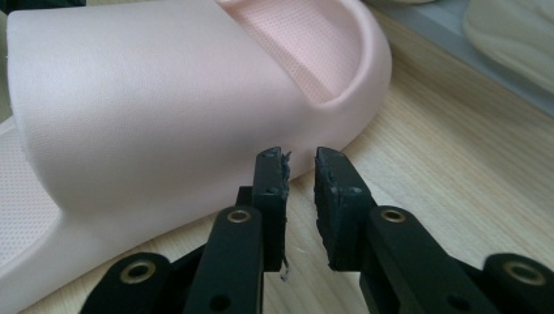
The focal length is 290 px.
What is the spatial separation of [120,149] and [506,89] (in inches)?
6.50

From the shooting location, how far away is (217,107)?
7.9 cm

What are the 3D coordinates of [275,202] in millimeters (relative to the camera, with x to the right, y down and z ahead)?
(0, 11, 72)

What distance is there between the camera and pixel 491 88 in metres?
0.136

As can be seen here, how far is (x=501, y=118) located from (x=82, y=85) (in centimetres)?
16.2

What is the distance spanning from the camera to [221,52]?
8.1 cm

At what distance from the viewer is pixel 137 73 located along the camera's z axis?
0.072 meters

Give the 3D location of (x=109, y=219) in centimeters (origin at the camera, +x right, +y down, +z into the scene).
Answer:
(-5.3, 2.0, 9.0)

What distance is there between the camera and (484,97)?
0.135 m

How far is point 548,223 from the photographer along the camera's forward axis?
4.33 inches

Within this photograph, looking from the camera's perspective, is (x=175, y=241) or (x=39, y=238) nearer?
(x=39, y=238)

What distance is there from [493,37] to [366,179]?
76 mm

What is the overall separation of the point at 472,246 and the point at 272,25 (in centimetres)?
12.6

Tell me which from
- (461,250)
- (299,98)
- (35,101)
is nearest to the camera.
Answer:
(35,101)

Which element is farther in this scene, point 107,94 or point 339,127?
point 339,127

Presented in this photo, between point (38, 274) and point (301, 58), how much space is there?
12.8 centimetres

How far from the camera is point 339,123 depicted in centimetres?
9.6

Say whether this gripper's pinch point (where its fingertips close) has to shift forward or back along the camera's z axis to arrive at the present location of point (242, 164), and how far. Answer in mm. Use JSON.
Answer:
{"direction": "back", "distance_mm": 20}

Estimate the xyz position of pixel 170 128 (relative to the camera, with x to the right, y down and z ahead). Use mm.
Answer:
(-29, -8, 77)

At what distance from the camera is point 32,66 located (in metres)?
0.063

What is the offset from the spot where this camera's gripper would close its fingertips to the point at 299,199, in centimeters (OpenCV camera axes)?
(0.2, 1.3, 1.8)

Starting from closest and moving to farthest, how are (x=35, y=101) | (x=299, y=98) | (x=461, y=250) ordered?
(x=35, y=101) < (x=299, y=98) < (x=461, y=250)

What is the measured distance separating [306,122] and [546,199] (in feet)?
0.347

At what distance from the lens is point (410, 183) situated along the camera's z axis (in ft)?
0.411

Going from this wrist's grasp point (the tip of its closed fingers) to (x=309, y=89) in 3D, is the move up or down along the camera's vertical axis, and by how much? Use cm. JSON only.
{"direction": "up", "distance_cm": 3.4}

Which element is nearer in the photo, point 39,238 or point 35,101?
point 35,101

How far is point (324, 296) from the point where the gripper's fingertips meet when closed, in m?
0.051
